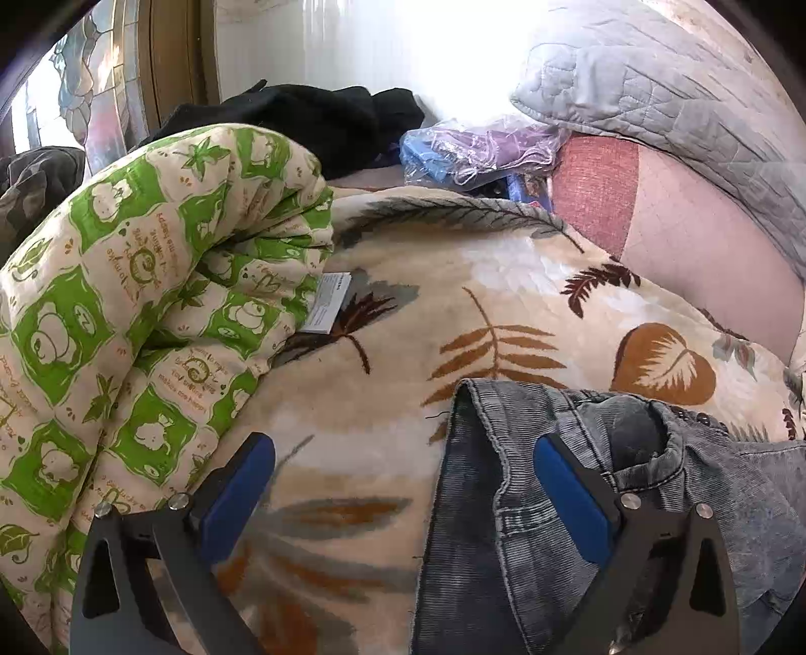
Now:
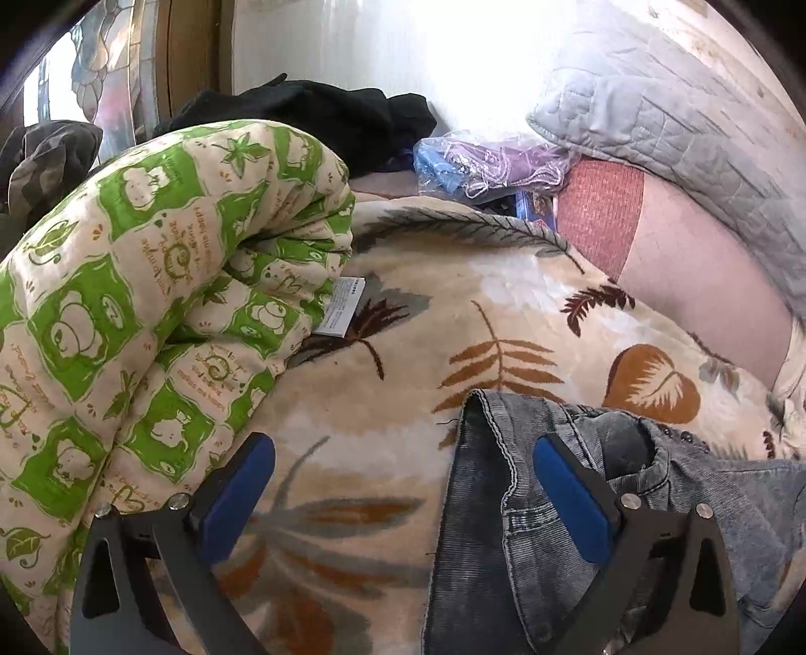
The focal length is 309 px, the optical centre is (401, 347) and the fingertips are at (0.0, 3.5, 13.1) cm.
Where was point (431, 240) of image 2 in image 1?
[418, 229]
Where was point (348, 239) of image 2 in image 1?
[328, 234]
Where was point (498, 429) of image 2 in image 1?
[488, 421]
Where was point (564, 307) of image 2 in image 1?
[565, 288]
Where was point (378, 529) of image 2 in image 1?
[363, 531]
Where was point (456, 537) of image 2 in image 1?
[445, 539]
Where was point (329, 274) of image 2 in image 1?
[308, 270]
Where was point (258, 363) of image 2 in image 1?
[239, 364]
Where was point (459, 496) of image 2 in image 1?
[449, 494]
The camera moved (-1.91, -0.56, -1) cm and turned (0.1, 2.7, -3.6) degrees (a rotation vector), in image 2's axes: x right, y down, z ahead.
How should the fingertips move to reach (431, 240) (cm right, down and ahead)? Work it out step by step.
Match in image 1: (418, 229)
Lens distortion: small
Corrected for the turn = (418, 229) rotated by (-0.1, -2.7, 3.6) degrees = (411, 231)
Parallax in x = 411 - 431 = -20 px
Pixels from centre = 411 - 401 = 10 px
Depth = (focal length * move right - pixels from centre * move ahead) / parallax = (309 * (-1.91) - 10 * (-1)) / (-20) = (-590.19 - (-10)) / (-20) = -580.19 / (-20) = 29.0 cm
Right of the camera: about 2.9 cm
Down from the camera: about -10.5 cm
From the fingertips = (right, down, depth) - fingertips = (2.9, -10.5, 29.0) - (0.0, 3.5, 13.1) = (2.9, -14.0, 15.9) cm
Between the fingers? no
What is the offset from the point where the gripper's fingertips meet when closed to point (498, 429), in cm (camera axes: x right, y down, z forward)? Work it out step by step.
Match in image 1: (488, 421)
Lens distortion: too large to triangulate
Depth: about 16.6 cm
Right of the camera: about 5.5 cm
Down from the camera: about 4.7 cm
From the fingertips = (right, down, depth) - fingertips = (5.5, 4.7, 16.6) - (0.0, 3.5, 13.1) = (5.5, 1.2, 3.5) cm
Between the fingers? no
